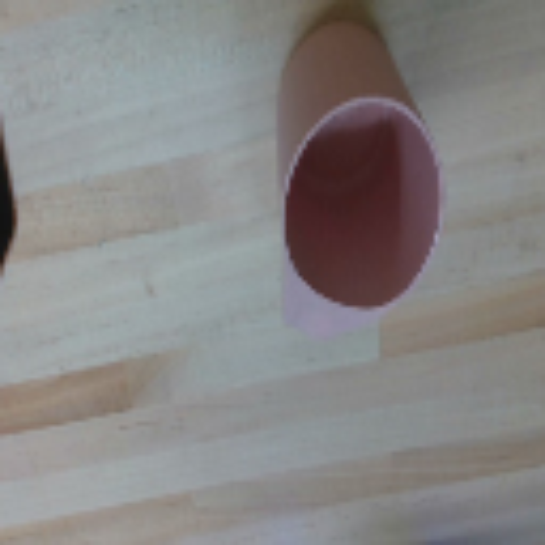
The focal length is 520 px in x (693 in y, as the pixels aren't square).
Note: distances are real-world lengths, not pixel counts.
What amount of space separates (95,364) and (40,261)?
71 millimetres

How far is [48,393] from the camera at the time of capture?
39.9 centimetres

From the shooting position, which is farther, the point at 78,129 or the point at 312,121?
the point at 78,129

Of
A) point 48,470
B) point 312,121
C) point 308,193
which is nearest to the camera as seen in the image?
point 312,121

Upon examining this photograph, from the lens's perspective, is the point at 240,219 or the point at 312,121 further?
the point at 240,219

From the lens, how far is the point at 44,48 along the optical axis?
298 millimetres

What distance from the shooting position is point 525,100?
1.041ft

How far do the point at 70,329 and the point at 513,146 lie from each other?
30.8 cm

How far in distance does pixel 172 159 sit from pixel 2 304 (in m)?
0.15

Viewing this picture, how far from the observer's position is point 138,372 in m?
0.39

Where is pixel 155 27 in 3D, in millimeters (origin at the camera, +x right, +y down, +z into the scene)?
(-66, -102, 296)

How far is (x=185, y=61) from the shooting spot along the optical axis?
0.994 ft

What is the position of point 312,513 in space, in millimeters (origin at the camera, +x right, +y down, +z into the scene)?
(35, 159, 463)

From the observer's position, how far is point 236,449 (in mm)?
428

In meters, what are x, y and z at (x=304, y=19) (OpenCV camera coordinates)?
(0.017, -0.106, 0.296)

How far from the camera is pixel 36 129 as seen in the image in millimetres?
316

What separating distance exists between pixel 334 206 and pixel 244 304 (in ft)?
0.30

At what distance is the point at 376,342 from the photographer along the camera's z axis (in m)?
0.39

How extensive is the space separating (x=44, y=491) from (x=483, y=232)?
15.04 inches

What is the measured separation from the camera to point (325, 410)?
414 mm

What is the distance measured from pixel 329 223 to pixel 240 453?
19.5 centimetres

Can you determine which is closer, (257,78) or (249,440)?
(257,78)

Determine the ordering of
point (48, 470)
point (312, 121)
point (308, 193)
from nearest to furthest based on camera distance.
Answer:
point (312, 121) < point (308, 193) < point (48, 470)
